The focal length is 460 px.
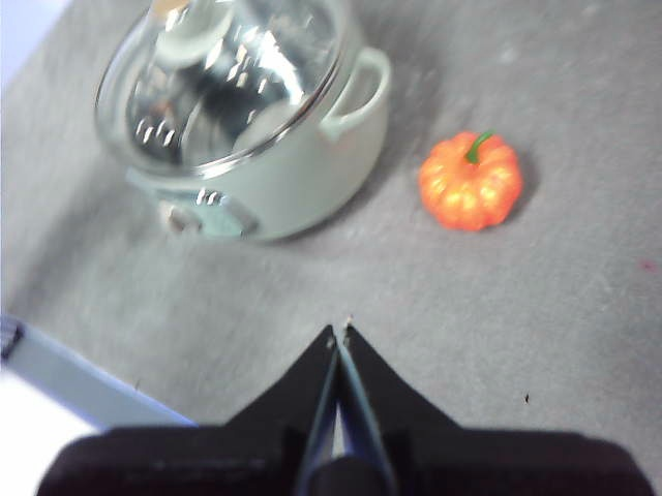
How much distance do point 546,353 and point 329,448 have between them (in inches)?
11.15

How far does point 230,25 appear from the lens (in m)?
0.362

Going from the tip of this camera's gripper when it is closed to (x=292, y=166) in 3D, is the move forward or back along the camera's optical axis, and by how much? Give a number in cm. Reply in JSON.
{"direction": "forward", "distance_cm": 22.5}

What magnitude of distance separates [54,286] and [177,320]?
7.25 inches

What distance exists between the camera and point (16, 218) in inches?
24.15

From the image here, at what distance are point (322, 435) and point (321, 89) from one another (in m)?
0.292

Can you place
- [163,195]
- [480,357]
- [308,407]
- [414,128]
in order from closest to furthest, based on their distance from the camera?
[308,407] → [480,357] → [163,195] → [414,128]

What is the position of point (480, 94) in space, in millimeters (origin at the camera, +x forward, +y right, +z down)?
(455, 137, -148)

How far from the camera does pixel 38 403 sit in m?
0.476

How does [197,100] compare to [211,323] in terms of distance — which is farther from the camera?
[197,100]

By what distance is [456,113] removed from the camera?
456 mm

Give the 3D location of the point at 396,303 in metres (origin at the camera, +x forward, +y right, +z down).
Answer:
(0.398, 0.049, 0.049)

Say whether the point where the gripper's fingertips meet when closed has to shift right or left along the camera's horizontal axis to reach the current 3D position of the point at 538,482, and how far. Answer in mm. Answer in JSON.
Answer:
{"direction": "right", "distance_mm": 23}

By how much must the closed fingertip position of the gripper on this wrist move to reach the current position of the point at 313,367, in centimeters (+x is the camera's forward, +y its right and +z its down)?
(-3.3, -0.5, 0.0)

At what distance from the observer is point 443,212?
37.7cm

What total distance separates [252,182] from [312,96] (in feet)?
0.256

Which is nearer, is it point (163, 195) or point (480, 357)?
point (480, 357)

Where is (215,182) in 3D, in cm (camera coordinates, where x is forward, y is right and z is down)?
(35.2, -9.3, -4.8)

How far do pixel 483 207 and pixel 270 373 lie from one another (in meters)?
0.229

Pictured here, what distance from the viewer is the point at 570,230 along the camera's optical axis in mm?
374

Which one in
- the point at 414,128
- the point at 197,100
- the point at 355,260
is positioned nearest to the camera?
the point at 355,260

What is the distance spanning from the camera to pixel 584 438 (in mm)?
58

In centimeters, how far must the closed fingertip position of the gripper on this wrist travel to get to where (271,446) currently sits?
8.0

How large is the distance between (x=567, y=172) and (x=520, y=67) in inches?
4.92

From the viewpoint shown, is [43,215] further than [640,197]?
Yes

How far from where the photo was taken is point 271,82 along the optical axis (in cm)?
50.8

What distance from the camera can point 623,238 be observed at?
0.359 meters
